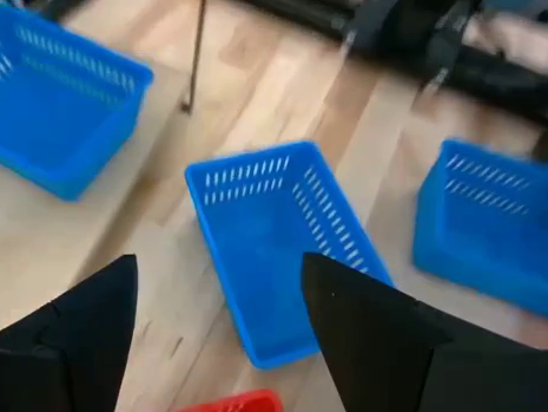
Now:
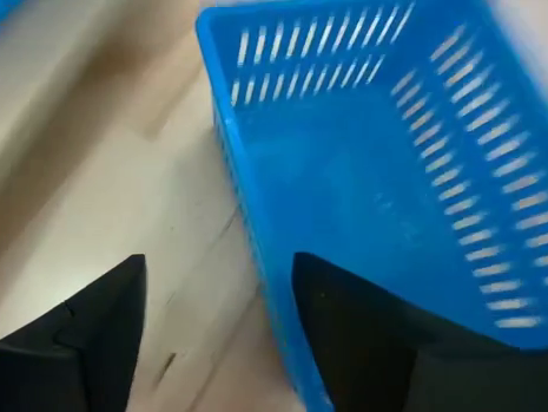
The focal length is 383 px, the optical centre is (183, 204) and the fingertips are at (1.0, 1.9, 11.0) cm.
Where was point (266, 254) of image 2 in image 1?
[225, 282]
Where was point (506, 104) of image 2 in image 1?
[332, 202]
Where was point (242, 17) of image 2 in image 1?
[205, 167]
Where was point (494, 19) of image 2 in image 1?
[321, 165]
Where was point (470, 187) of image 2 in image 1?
[328, 241]
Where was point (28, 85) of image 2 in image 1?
[108, 206]
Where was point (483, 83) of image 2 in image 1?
[323, 191]
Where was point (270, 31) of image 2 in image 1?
[220, 172]
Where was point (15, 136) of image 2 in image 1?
[101, 235]
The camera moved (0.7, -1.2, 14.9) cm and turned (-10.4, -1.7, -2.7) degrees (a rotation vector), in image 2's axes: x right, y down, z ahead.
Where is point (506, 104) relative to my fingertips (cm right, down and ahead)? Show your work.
In image 1: (332, 202)
Lens distortion: small
With the camera's turn undone = (332, 202) rotated by (10.4, 1.7, 2.7) degrees = (349, 139)
Shift in x = 349 - 506 = -157 px
Pixels from centre = 349 - 183 = 166 px
Depth = (focal length * move right - pixels from centre * move ahead) / shift = (383 * 0.7 - 166 * 14.9) / (-157) = (268.1 - 2473.4) / (-157) = -2205.3 / (-157) = 14.0 cm
Right of the camera = (x - centre x) * depth / focal length = (506 - 183) * 14.0 / 383 = 11.8 cm
Down from the camera = (y - centre y) * depth / focal length = (104 - 204) * 14.0 / 383 = -3.7 cm
From the fingertips = (right, down, depth) - fingertips = (11.8, -3.7, 14.0) - (1.0, 1.9, 11.0) = (10.8, -5.6, 3.0) cm
Between the fingers? no
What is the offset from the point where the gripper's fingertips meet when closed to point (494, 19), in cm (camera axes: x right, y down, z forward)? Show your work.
In image 1: (321, 165)
Lens distortion: small
With the camera's turn undone = (321, 165) rotated by (10.4, 1.7, 2.7) degrees = (343, 99)
Shift in x = 343 - 494 = -151 px
Pixels from centre = 343 - 183 = 160 px
Depth = (focal length * move right - pixels from centre * move ahead) / shift = (383 * 0.7 - 160 * 14.9) / (-151) = (268.1 - 2384) / (-151) = -2115.9 / (-151) = 14.0 cm
Right of the camera ~ 11.5 cm
Down from the camera ~ -6.9 cm
From the fingertips = (right, down, depth) - fingertips = (11.5, -6.9, 14.0) - (1.0, 1.9, 11.0) = (10.5, -8.8, 3.0) cm
Between the fingers? no
